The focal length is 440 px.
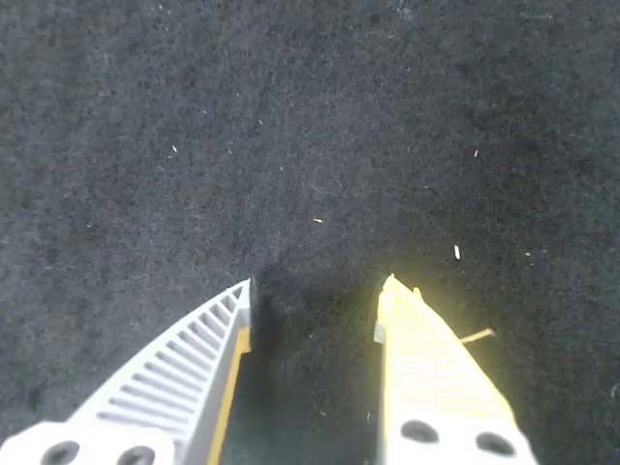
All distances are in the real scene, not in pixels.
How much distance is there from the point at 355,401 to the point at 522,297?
0.193 feet

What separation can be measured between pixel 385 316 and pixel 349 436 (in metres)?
0.043

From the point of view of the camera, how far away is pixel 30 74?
0.123 meters

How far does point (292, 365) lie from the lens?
12.7 centimetres

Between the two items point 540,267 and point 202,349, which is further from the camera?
point 540,267

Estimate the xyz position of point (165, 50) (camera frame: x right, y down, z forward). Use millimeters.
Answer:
(-38, -50, 126)

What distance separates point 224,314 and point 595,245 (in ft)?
0.376

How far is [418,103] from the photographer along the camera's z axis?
13.2cm

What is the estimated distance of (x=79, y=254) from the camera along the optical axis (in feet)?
0.402

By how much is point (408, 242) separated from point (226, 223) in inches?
2.12

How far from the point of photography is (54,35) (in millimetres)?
124

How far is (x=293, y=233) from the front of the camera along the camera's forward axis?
0.419 feet

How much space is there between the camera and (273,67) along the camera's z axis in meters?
0.129

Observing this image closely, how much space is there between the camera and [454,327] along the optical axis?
0.131m

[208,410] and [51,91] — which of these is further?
[51,91]

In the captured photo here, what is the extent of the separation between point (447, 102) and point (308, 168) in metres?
0.047

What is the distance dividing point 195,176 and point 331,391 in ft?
0.240

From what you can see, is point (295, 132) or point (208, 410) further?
point (295, 132)

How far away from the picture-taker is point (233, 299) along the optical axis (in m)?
0.101

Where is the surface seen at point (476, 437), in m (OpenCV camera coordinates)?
(0.029, 0.034, 0.072)

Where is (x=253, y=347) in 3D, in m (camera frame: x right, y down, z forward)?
(-0.013, 0.035, 0.126)
